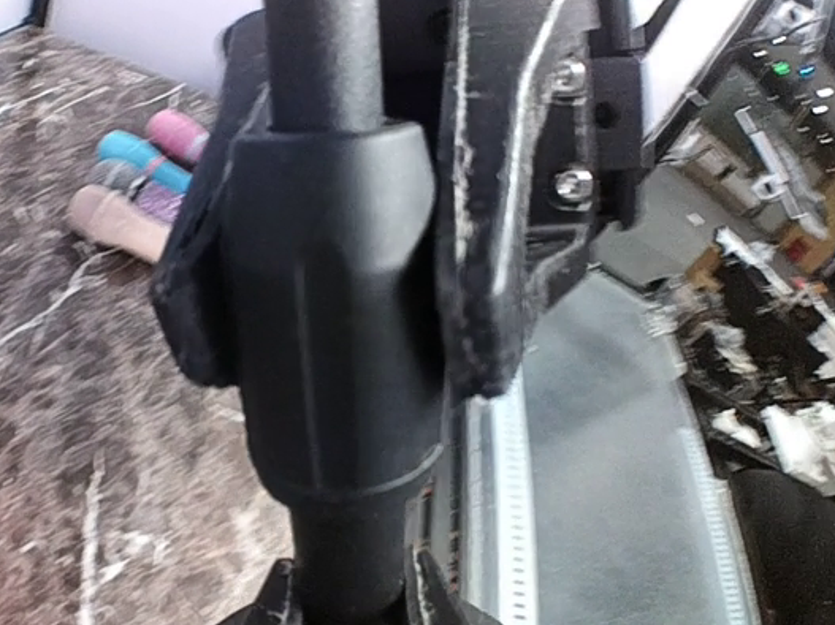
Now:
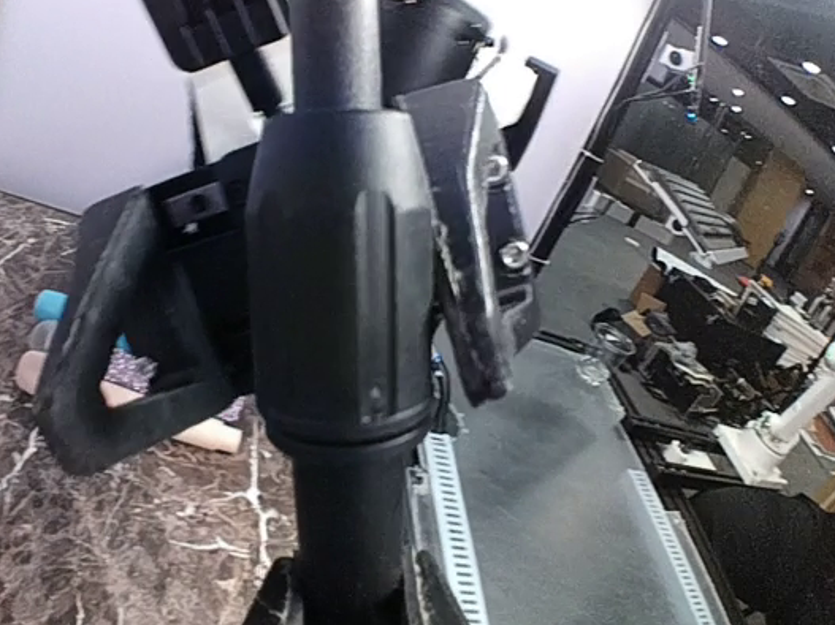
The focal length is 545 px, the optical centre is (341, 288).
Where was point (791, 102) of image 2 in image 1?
out of view
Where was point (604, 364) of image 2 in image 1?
[673, 316]
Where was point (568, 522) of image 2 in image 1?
[620, 466]
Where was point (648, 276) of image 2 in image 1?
[706, 256]
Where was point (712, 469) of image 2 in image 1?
[758, 448]
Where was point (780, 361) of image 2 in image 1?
[818, 371]
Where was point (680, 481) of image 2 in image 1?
[727, 452]
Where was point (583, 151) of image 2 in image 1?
[687, 90]
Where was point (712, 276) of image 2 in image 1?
[768, 268]
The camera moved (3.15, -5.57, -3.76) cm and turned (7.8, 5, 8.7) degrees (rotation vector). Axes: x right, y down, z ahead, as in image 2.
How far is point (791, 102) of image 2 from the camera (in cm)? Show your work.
Same point in image 1: out of view, so can't triangulate
Estimated depth ≈ 342.0 cm
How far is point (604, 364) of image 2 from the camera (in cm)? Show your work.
Same point in image 1: (673, 316)
Lens distortion: too large to triangulate
Estimated depth ≈ 92.3 cm
